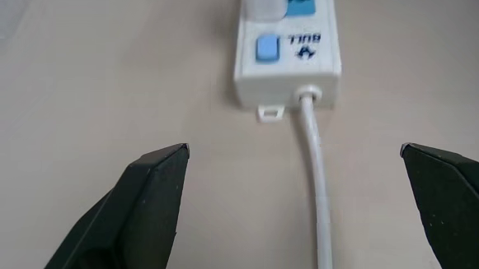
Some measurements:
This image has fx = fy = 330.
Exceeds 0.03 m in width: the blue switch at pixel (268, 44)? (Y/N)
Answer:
N.
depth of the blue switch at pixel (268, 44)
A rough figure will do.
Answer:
0.18 m.
